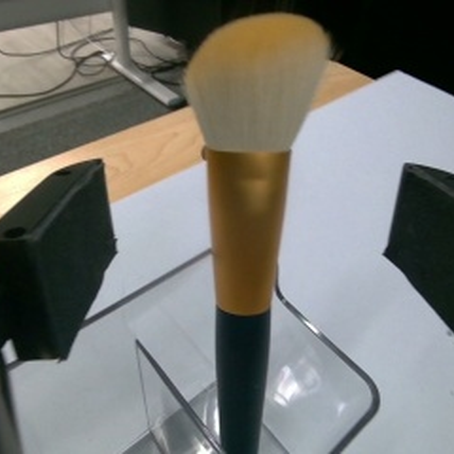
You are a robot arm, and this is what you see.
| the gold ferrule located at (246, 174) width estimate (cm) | 1.8 |
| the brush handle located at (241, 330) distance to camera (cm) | 11.7 |
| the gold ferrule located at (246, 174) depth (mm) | 100 |
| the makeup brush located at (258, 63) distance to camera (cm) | 8.9 |
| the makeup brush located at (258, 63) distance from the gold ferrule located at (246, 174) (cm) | 2.5 |
